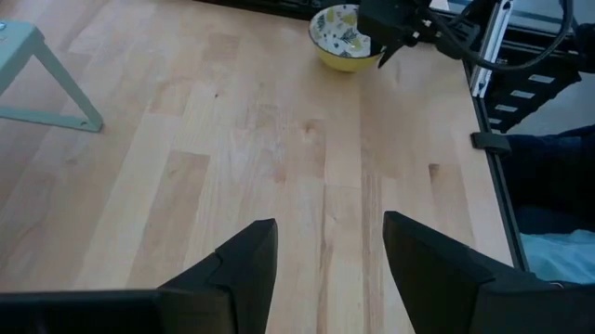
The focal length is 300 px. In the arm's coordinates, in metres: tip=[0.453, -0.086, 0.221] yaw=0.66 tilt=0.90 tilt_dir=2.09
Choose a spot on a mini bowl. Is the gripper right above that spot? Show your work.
Mini bowl: pixel (343, 39)
Spot straight below the gripper: (272, 303)
Offset right in the image ≈ 0.087 m
Offset up in the image ≈ 0.367 m
Image right, in the arm's axes = (cos(yaw), sin(yaw)) = (cos(0.66), sin(0.66)) = (0.790, 0.613)
Image up, in the arm's axes = (-sin(yaw), cos(yaw)) = (-0.613, 0.790)
Move = offset right · image right + offset up · image up = 0.087 · (0.790, 0.613) + 0.367 · (-0.613, 0.790) = (-0.156, 0.343) m
Target = tip + move = (0.453, -0.086) + (-0.156, 0.343) = (0.297, 0.257) m
Length of the move = √((-0.156)² + 0.343²) = 0.377 m
Lined up (within 0.02 m)? 0.377 ≥ 0.02, so no
